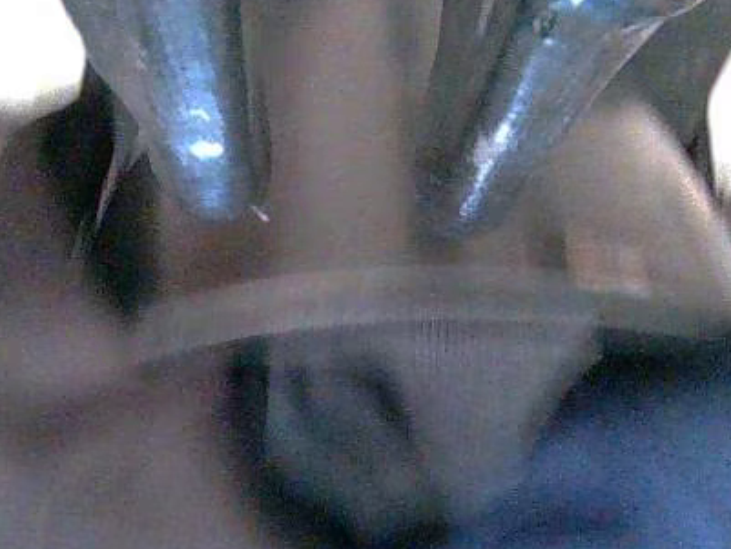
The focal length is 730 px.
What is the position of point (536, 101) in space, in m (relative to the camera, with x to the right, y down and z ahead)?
(0.017, -0.017, 0.071)

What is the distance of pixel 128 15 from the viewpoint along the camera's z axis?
60 mm

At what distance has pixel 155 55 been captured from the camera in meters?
0.064

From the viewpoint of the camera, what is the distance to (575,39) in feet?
0.215

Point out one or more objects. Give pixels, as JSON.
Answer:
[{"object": "pale translucent hanger", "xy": [383, 301]}]

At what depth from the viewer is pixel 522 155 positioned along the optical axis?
0.080m

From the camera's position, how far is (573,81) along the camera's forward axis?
0.069 metres

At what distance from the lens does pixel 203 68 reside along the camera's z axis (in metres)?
0.065

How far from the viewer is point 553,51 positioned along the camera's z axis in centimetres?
6.7

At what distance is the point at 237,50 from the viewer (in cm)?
6.6
